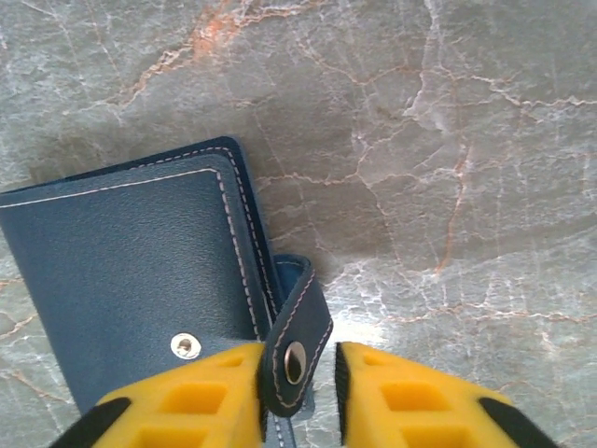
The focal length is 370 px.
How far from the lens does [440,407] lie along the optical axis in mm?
63

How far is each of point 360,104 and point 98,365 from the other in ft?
0.382

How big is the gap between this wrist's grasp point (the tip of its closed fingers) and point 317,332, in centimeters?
1.0

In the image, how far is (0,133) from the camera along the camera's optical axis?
115mm

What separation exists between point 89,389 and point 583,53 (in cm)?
18.5

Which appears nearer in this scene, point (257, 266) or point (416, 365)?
point (416, 365)

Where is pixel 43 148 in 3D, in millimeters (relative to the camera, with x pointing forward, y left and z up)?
(116, 83, 23)

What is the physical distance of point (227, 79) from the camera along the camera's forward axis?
0.357 feet

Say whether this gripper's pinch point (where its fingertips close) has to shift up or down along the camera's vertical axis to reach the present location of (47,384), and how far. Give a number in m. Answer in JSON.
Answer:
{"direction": "down", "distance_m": 0.028}

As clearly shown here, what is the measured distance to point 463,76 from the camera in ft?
0.350

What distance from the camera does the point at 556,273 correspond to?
122mm

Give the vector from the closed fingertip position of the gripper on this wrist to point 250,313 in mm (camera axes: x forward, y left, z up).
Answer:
(7, 15, 10)

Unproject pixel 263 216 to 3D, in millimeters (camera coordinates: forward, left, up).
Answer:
(115, 12, 2)

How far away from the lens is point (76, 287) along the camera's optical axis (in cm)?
10.9

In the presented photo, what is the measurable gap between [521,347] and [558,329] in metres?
0.014

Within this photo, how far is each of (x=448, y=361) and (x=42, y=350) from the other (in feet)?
0.494

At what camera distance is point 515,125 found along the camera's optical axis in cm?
11.0

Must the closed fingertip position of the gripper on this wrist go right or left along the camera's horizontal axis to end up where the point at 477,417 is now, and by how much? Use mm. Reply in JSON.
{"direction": "right", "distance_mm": 27}

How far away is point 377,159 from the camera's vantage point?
114mm

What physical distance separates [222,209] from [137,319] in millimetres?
45

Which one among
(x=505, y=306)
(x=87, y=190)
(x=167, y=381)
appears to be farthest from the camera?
(x=505, y=306)

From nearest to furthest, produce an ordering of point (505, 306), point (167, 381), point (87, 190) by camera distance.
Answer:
1. point (167, 381)
2. point (87, 190)
3. point (505, 306)

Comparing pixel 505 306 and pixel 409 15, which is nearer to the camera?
pixel 409 15

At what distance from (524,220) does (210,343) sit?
106mm

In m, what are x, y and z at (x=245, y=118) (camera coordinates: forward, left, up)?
(0.111, 0.017, 0.031)

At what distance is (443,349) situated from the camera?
0.428ft

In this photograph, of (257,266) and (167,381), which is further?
(257,266)
